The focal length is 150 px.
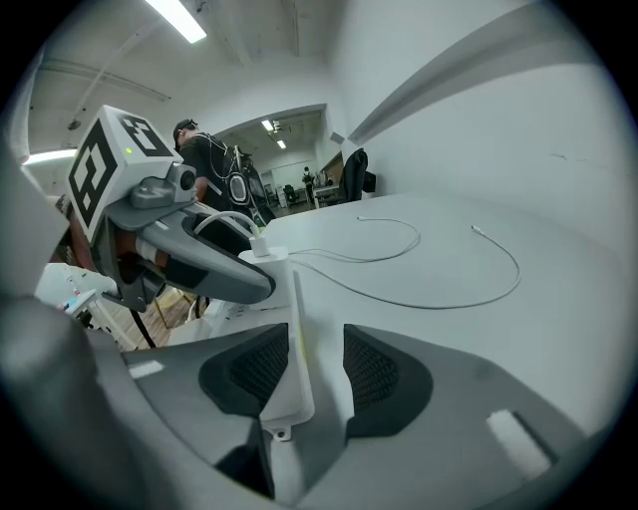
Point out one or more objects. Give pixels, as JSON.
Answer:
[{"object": "power strip", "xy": [283, 399]}]

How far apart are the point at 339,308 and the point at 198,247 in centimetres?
15.3

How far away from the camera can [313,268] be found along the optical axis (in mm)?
264

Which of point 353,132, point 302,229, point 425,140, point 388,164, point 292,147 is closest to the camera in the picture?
point 302,229

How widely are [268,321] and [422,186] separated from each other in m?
1.239

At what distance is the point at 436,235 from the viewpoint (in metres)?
0.273

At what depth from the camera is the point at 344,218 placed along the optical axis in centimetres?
50.9

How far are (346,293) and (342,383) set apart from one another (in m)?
0.110

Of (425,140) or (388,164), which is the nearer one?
(425,140)

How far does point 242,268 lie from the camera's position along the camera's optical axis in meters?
0.101

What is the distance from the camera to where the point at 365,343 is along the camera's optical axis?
7.5cm

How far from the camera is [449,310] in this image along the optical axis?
12.7 cm

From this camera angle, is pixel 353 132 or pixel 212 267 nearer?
pixel 212 267

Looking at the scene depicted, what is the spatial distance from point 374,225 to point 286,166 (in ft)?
14.733

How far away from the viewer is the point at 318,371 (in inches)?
4.37

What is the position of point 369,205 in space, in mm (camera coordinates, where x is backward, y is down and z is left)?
(-622, -203, -207)

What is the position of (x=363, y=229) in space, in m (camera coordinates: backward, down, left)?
(-0.383, -0.059, -0.109)

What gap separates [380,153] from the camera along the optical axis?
4.320ft
